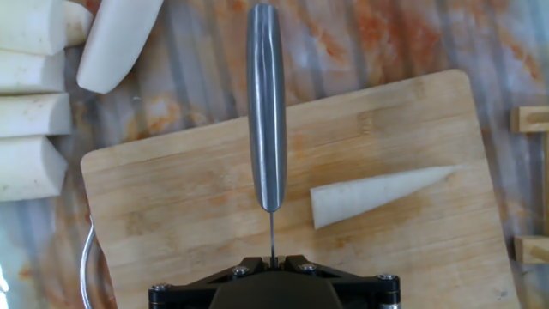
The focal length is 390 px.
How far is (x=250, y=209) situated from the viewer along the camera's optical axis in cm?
32.9

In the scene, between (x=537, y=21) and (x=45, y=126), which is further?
(x=537, y=21)

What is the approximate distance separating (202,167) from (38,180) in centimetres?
12.9

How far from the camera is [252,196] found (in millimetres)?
329

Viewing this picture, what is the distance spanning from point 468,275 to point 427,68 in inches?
7.14

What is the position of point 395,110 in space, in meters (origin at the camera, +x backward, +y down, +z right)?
(-0.328, -0.042, 0.099)

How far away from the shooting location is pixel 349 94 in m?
0.329

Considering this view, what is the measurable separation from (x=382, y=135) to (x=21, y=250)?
33.4 centimetres

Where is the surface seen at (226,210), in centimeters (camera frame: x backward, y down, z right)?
(-32.9, 4.3, -4.4)

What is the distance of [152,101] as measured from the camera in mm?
345

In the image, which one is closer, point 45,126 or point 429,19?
point 45,126

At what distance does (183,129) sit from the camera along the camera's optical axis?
1.132 ft

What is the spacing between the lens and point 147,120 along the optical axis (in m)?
0.345

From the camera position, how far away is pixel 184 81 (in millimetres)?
344

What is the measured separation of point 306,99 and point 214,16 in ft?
0.358

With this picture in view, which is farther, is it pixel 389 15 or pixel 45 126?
pixel 389 15

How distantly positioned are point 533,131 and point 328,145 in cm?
17.6

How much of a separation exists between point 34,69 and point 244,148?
17.5 cm

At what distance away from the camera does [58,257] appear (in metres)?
0.346

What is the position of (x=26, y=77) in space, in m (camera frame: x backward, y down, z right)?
(-0.305, -0.065, -0.198)

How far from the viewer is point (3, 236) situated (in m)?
0.346
